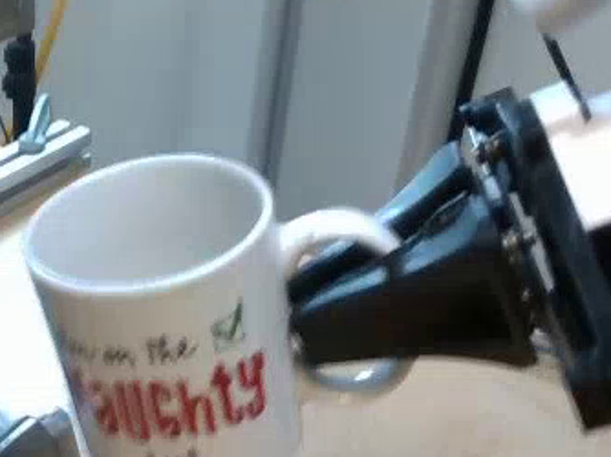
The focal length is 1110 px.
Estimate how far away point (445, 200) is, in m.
0.36
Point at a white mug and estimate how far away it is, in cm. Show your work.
Pixel: (161, 258)
Endpoints: (24, 244), (313, 388)
Size in the image = √((313 - 24)² + (388 - 244)²) = 323 px
Actual size ≈ 11.1 cm
Depth = focal length · actual size / size in the image = 1110 · 11.1 / 323 = 38.1 cm
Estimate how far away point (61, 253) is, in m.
0.36
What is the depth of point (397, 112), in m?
1.39
